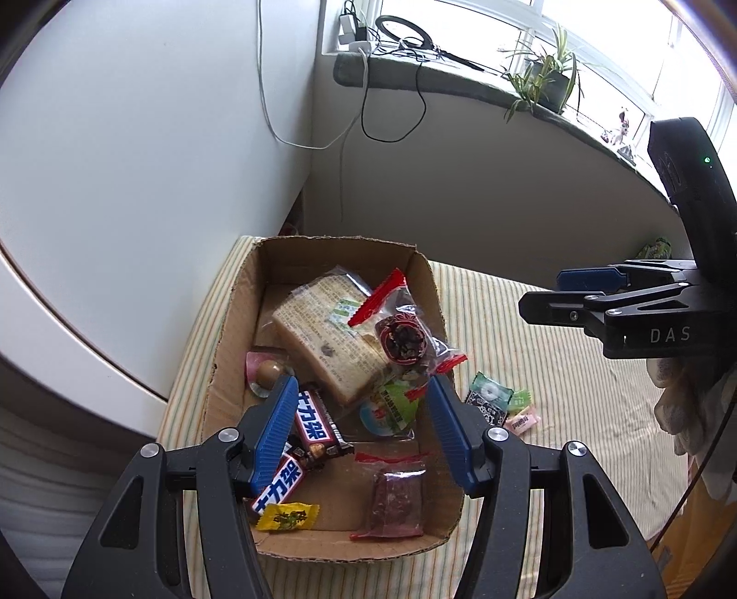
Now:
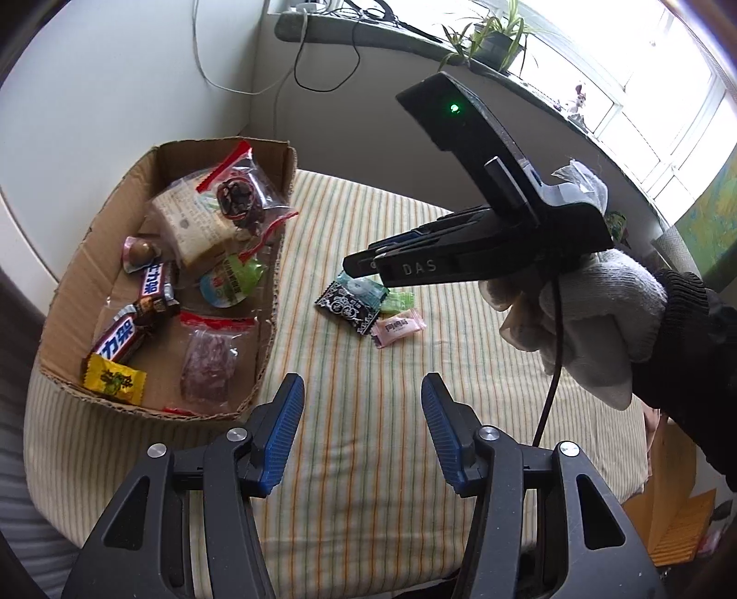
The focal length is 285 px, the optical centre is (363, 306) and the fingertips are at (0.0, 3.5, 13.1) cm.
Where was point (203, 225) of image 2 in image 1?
[355, 357]
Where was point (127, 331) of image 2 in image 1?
[293, 472]
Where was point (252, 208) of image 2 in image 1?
[424, 355]
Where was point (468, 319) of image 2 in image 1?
[566, 401]
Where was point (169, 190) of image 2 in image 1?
[292, 304]
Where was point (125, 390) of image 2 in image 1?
[300, 524]
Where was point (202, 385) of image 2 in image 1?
[396, 518]
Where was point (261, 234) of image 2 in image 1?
[428, 374]
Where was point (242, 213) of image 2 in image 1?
[413, 359]
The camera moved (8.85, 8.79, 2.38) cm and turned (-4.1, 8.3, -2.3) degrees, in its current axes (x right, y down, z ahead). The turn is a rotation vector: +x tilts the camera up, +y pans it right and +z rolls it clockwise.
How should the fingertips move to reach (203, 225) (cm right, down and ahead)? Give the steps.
Match in image 1: (355, 357)
Lens distortion: too large to triangulate
Depth by eye ~ 19.2 cm
Right of the camera ~ -12.6 cm
Down from the camera ~ -6.4 cm
From the fingertips = (right, down, depth) - fingertips = (-12.6, -6.4, 19.2) - (0.0, 3.5, 13.1) = (-12.6, -9.9, 6.1) cm
Between the fingers? no
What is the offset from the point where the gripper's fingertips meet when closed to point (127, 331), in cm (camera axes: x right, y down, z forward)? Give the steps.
Match in image 1: (293, 472)
Lens distortion: too large to triangulate
Depth by eye ~ 15.1 cm
Right of the camera ~ -16.9 cm
Down from the camera ~ 1.7 cm
From the fingertips = (right, down, depth) - fingertips = (-16.9, 1.7, 15.1) - (0.0, 3.5, 13.1) = (-16.9, -1.8, 2.0) cm
Between the fingers? no
